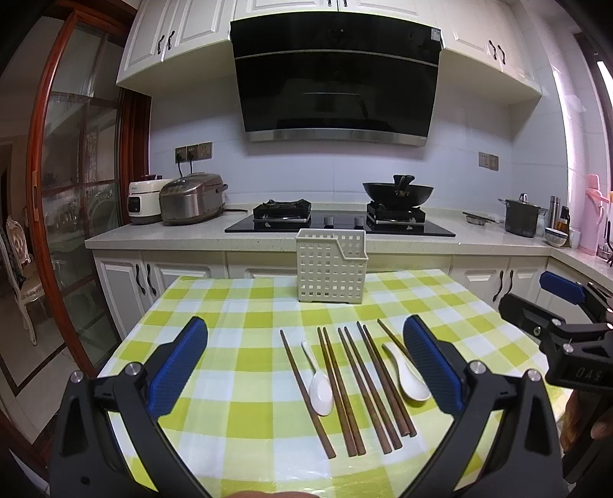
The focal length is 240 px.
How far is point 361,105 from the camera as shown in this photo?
900mm

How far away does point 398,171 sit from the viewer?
1.141 m

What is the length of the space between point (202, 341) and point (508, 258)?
0.988 m

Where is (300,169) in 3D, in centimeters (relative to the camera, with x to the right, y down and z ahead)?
(-2.5, -43.3, 118.0)

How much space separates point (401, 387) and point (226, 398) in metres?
0.240

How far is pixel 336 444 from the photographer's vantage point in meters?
0.197

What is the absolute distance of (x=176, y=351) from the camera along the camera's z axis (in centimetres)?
8.0

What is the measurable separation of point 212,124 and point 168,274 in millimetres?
883

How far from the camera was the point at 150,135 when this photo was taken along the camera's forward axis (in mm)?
1153

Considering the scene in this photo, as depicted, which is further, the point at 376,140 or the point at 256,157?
the point at 256,157

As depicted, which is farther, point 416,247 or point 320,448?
point 416,247

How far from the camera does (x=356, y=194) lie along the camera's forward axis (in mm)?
1201

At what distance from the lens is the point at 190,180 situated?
907 mm

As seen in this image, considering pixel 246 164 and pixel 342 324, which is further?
pixel 246 164

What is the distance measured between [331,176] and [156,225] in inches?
36.15

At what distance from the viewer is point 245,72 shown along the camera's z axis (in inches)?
31.24

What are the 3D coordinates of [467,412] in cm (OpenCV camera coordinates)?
(4.9, 4.8, 4.6)

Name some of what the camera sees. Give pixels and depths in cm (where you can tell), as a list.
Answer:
- black wok [398,189]
- kitchen counter [153,233]: 79.5 cm
- steel pot [521,216]
- gas hob [337,222]
- green-and-white checked tablecloth [245,329]: 41.6 cm
- cream perforated utensil holder [330,266]: 48.2 cm
